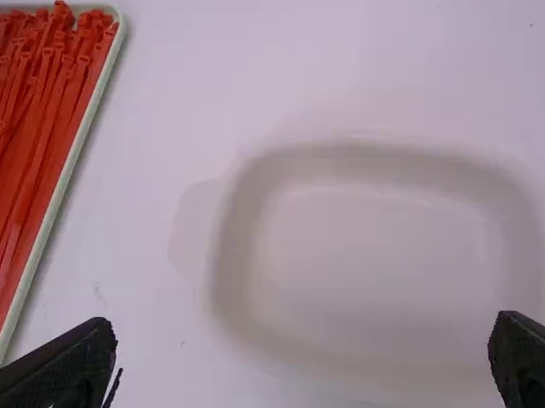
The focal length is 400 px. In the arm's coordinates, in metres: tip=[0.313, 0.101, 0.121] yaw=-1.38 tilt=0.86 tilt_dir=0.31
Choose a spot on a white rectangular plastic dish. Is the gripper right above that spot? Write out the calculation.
White rectangular plastic dish: at (379, 250)
Spot straight below the gripper: (342, 348)
Gap right in the image ≈ 0.028 m
Gap up in the image ≈ 0.059 m
Image right, in the arm's axes = (cos(yaw), sin(yaw)) = (cos(-1.38), sin(-1.38)) = (0.190, -0.982)
Image up, in the arm's axes = (-sin(yaw), cos(yaw)) = (0.982, 0.190)
Move = gap right × image right + gap up × image up = 0.028 × (0.190, -0.982) + 0.059 × (0.982, 0.190) = (0.063, -0.016) m
Target = tip + move = (0.313, 0.101) + (0.063, -0.016) = (0.376, 0.085) m
Length of the move = √(0.063² + (-0.016)²) = 0.065 m
Lined up (within 0.02 m)? 0.065 ≥ 0.02, so no
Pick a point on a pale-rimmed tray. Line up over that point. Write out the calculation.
Pale-rimmed tray: at (72, 161)
Spot straight below the gripper: (342, 348)
Gap right in the image ≈ -0.204 m
Gap up in the image ≈ 0.139 m
Image right, in the arm's axes = (cos(yaw), sin(yaw)) = (cos(-1.38), sin(-1.38)) = (0.190, -0.982)
Image up, in the arm's axes = (-sin(yaw), cos(yaw)) = (0.982, 0.190)
Move = gap right × image right + gap up × image up = -0.204 × (0.190, -0.982) + 0.139 × (0.982, 0.190) = (0.098, 0.227) m
Target = tip + move = (0.313, 0.101) + (0.098, 0.227) = (0.411, 0.328) m
Length of the move = √(0.098² + 0.227²) = 0.247 m
Lined up already (within 0.02 m)? 0.247 ≥ 0.02, so no
